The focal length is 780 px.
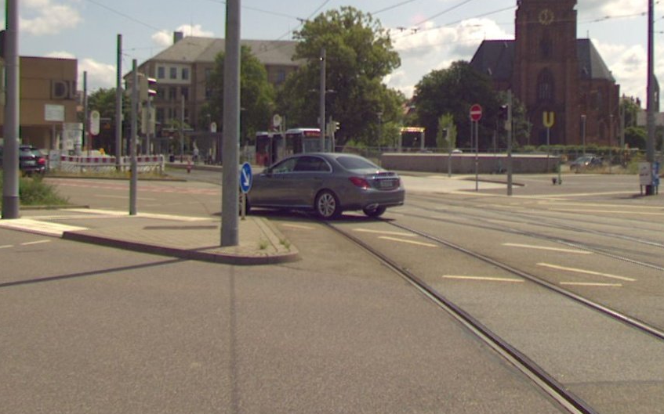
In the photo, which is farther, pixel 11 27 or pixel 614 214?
pixel 614 214

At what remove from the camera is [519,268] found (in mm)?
10066

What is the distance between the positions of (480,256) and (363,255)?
1.64 meters

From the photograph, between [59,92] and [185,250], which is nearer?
[185,250]

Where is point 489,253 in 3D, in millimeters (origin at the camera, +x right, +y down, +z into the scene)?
(2308, 650, 11447)

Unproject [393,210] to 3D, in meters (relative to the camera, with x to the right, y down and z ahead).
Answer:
(1.23, 0.07, 15.65)

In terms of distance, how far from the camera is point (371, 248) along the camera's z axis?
12045 millimetres

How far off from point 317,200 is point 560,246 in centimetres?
581

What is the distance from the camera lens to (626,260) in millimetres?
10907

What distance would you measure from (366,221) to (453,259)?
17.7 feet

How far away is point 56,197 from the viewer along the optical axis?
2162 cm

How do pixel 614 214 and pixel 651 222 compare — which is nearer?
pixel 651 222

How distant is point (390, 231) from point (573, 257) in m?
4.53

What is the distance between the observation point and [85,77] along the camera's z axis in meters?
59.1

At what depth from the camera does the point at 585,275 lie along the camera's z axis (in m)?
9.41

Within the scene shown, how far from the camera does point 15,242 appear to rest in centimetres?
1295

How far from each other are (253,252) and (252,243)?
96 cm

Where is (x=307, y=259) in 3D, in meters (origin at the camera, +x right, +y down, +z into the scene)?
(-0.32, 0.67, 10.61)

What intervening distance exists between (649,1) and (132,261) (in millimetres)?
24990

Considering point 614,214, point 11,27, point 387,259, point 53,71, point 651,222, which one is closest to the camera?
point 387,259

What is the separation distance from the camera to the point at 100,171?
40.0 metres

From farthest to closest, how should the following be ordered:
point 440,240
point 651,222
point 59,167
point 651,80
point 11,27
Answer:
point 59,167 > point 651,80 > point 651,222 > point 11,27 > point 440,240

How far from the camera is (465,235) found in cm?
1406
